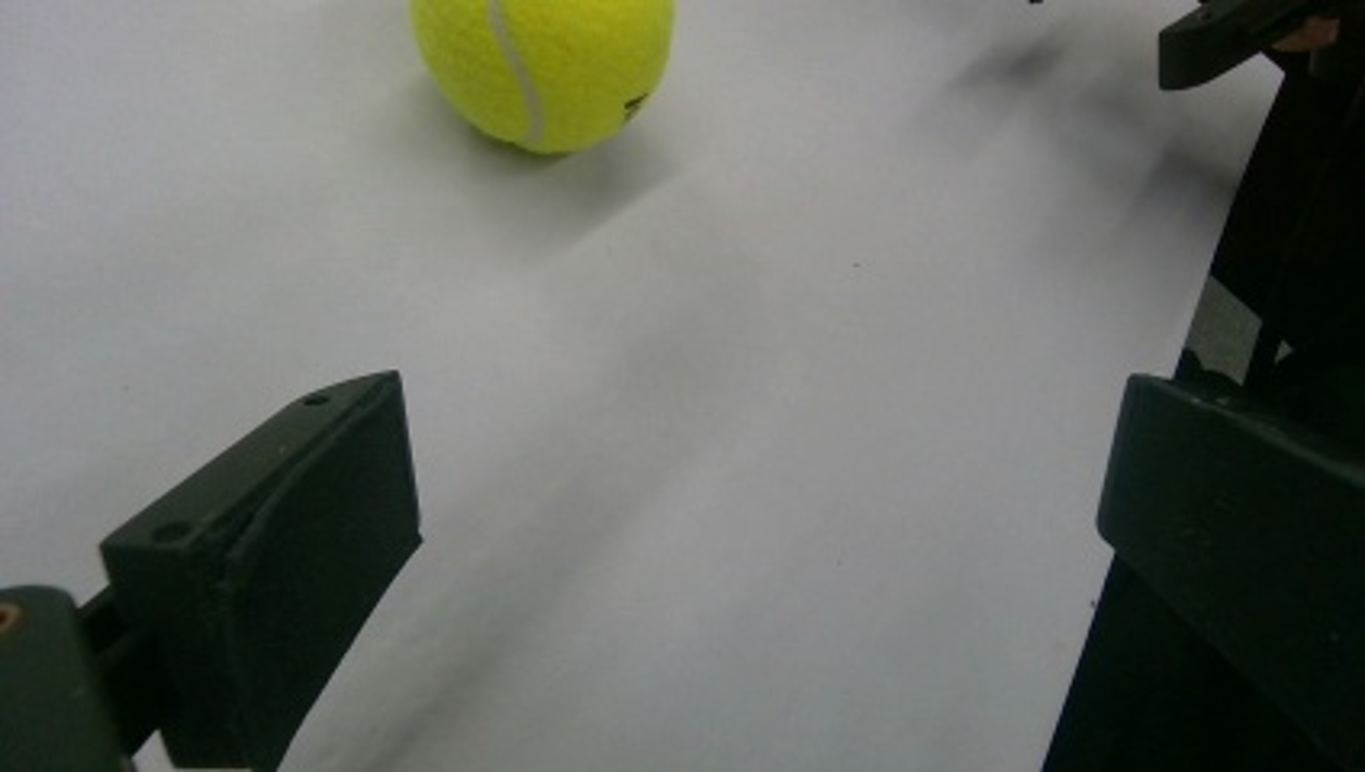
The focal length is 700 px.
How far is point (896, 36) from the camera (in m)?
0.290
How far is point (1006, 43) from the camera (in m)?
0.316
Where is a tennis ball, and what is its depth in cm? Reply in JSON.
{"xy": [548, 65], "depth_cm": 15.8}
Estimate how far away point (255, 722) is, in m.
0.062
